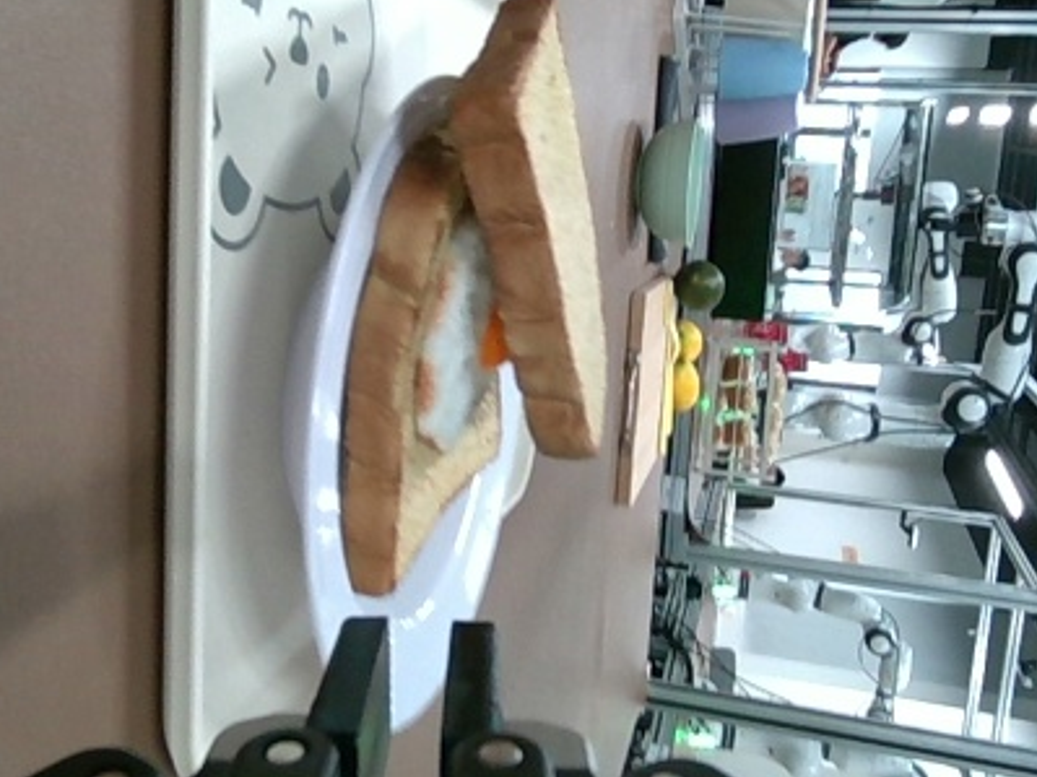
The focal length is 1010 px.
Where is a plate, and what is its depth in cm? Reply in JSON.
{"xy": [443, 588], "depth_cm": 39.5}
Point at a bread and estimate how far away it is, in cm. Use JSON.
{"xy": [513, 126], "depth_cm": 27.5}
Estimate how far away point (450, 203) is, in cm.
29.3
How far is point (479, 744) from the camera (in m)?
0.12
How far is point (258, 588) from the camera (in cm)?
30.5
